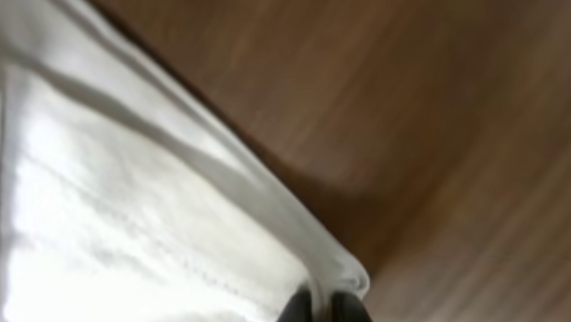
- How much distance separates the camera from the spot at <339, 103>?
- 3.4 in.
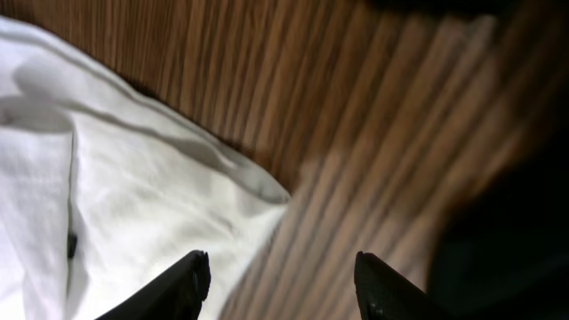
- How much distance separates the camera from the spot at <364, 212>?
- 4.3 in.
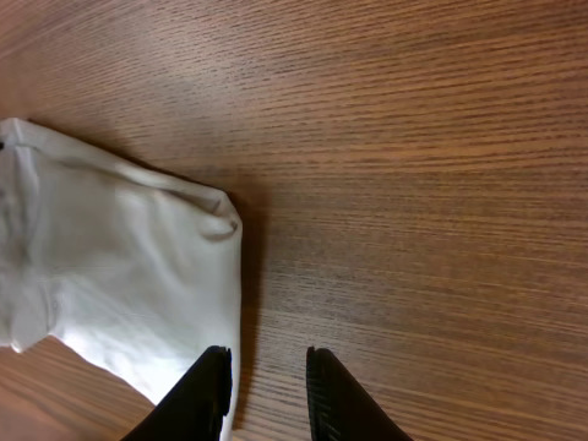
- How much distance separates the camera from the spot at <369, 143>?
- 7.4 in.
